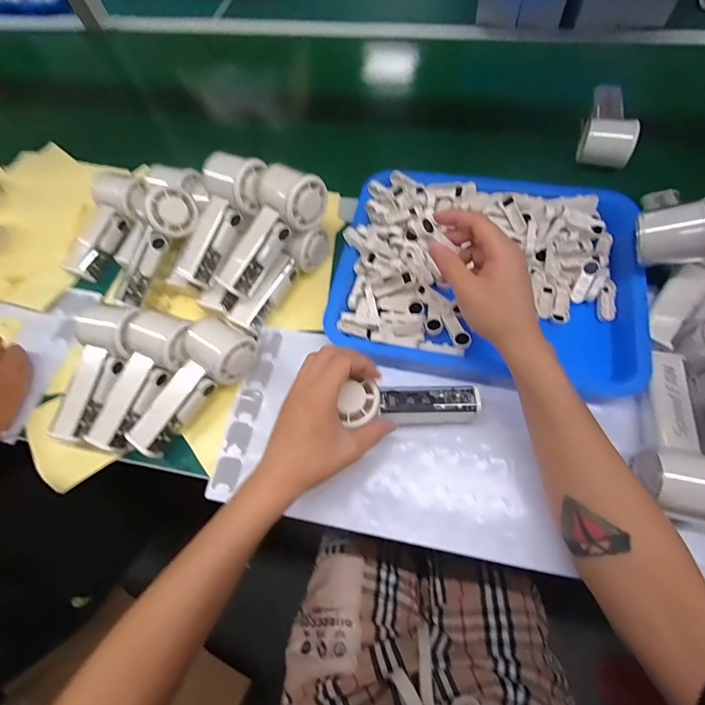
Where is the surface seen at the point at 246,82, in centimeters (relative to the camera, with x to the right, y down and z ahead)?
(-36.3, -93.2, 135.5)

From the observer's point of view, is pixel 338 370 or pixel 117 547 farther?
pixel 117 547

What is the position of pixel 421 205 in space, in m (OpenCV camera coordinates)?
(0.085, -0.180, 0.471)

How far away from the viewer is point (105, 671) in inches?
9.45

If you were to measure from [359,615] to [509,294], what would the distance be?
422 millimetres

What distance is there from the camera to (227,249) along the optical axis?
451 mm

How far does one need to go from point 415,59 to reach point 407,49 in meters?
0.027

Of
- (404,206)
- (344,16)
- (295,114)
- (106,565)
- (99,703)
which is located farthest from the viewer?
(295,114)

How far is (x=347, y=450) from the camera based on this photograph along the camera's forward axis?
0.316 meters

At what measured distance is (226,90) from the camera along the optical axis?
1.441m

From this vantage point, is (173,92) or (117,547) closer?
(117,547)

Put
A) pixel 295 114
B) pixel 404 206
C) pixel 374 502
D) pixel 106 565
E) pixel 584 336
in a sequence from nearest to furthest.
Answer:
pixel 374 502
pixel 584 336
pixel 404 206
pixel 106 565
pixel 295 114

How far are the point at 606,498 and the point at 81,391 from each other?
0.519m

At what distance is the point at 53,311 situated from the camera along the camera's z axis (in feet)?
1.667

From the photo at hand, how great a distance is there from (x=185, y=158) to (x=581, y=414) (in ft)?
3.926

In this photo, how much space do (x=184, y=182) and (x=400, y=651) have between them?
0.643 m

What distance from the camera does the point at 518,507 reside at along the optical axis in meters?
0.350

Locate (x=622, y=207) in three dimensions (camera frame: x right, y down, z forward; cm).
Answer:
(32.3, -17.2, 44.8)

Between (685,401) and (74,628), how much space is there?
92.6cm

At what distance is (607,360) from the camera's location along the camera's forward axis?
1.301 feet

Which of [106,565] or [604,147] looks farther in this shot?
[106,565]

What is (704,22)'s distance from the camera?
2.194 feet

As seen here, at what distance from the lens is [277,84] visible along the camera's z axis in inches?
50.73
